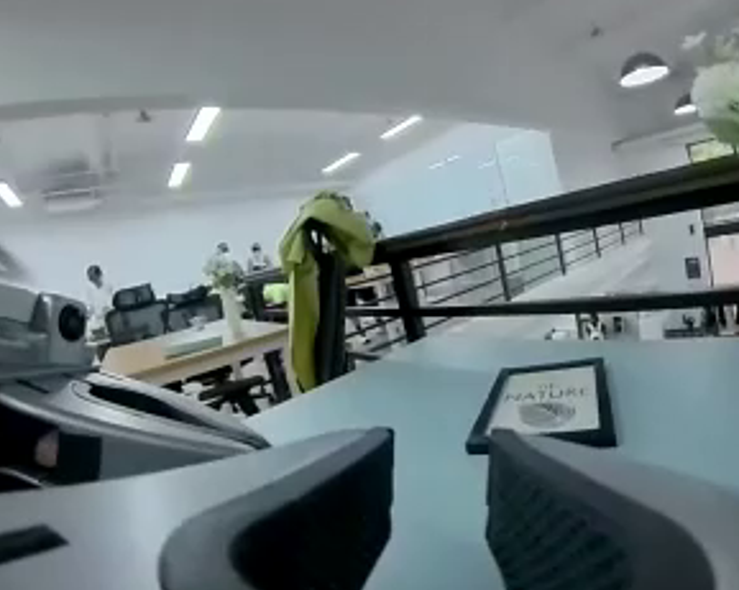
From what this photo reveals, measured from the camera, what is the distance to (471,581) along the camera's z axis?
0.232m

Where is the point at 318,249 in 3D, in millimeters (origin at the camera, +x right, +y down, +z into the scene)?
(-148, -129, 1110)

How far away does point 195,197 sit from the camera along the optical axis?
5095mm

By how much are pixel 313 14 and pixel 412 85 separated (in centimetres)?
105.9

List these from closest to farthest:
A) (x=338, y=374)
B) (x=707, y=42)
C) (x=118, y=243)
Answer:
(x=707, y=42) < (x=338, y=374) < (x=118, y=243)

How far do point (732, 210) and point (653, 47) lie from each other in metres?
3.074

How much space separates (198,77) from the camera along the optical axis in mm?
2237

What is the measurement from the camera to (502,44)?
11.340 ft

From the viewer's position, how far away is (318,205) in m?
1.090

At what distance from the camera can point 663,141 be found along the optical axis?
450.5 cm

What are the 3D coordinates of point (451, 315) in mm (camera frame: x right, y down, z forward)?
(224, 60, 1058)

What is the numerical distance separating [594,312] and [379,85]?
2881mm

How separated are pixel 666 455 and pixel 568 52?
5.062 m

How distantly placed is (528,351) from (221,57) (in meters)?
2.666

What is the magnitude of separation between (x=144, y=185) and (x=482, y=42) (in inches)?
175.92

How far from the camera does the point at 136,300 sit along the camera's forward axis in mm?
2633

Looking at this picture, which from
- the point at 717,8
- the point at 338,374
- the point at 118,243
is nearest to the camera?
the point at 338,374

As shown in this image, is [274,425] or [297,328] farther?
[297,328]

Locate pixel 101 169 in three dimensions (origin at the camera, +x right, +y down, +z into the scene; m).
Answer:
(-3.433, -1.443, 4.387)

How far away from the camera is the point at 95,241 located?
4.521 m

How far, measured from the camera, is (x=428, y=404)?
54.2cm

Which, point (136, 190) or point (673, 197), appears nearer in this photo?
point (673, 197)

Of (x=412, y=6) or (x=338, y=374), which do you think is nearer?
(x=338, y=374)
